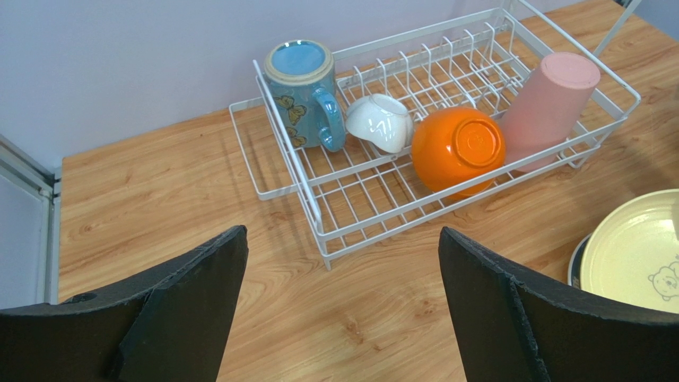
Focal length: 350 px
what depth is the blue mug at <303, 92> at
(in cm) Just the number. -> 39.9
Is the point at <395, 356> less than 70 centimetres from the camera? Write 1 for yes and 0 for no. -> 1
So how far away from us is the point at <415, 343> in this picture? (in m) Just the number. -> 0.387
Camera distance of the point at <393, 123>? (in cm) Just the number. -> 42.8
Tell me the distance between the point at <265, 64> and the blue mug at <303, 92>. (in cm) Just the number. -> 5.7
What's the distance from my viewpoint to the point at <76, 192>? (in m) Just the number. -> 0.510
